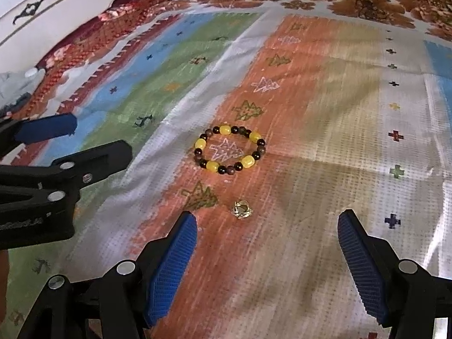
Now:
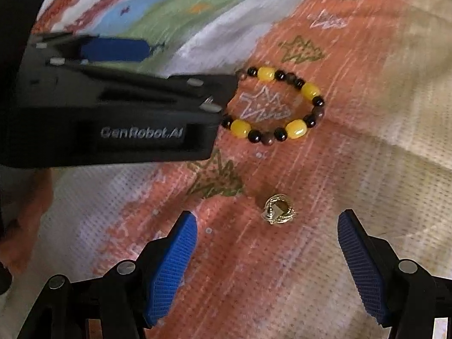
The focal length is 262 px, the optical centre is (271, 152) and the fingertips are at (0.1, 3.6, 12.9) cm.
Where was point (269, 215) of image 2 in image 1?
[236, 213]
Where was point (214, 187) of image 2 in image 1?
[200, 203]
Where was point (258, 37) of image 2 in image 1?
[217, 105]
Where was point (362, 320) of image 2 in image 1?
[308, 270]
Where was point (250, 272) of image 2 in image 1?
[229, 248]
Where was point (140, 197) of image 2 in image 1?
[152, 216]
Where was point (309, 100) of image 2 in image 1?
[254, 142]
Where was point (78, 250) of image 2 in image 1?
[108, 256]
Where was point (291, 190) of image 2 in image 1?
[248, 198]
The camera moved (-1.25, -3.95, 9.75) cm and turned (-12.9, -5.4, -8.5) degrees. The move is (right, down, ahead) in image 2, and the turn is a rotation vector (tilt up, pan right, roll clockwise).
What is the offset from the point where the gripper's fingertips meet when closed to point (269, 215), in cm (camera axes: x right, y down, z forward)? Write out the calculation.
Match in image 1: (236, 213)
Lens distortion: small
With the camera's turn undone = (236, 213) rotated by (12.9, 5.4, 8.5) degrees = (257, 149)
Parallax in y = 149 - 215 = -66 px
Pixels from centre = 149 - 152 = -3 px
Depth = (focal length · move down - pixels from centre · move ahead) / parallax = (262 · (-3.95) - (-3) · 9.75) / (-66) = (-1034.9 - (-29.25)) / (-66) = -1005.65 / (-66) = 15.2 cm
Right of the camera = (x - centre x) · depth / focal length = (269 - 271) · 15.2 / 262 = -0.1 cm
Down from the camera = (y - centre y) · depth / focal length = (215 - 152) · 15.2 / 262 = 3.7 cm
Offset = (right, down, depth) - fingertips = (-0.1, 3.7, 15.2) - (0.1, 3.6, 12.9) = (-0.2, 0.1, 2.3) cm
If I closed now, would that point be between the fingertips? no
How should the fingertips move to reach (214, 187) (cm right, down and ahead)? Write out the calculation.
Match in image 1: (200, 203)
Lens distortion: small
With the camera's turn undone = (200, 203) rotated by (12.9, 5.4, 8.5) degrees = (225, 134)
Parallax in y = 134 - 187 = -53 px
Pixels from centre = 134 - 152 = -18 px
Depth = (focal length · move down - pixels from centre · move ahead) / parallax = (262 · (-3.95) - (-18) · 9.75) / (-53) = (-1034.9 - (-175.5)) / (-53) = -859.4 / (-53) = 16.2 cm
Right of the camera = (x - centre x) · depth / focal length = (214 - 271) · 16.2 / 262 = -3.5 cm
Down from the camera = (y - centre y) · depth / focal length = (187 - 152) · 16.2 / 262 = 2.2 cm
Offset = (right, down, depth) - fingertips = (-3.5, 2.2, 16.2) - (0.1, 3.6, 12.9) = (-3.6, -1.4, 3.3) cm
If I closed now, would that point be between the fingertips? no
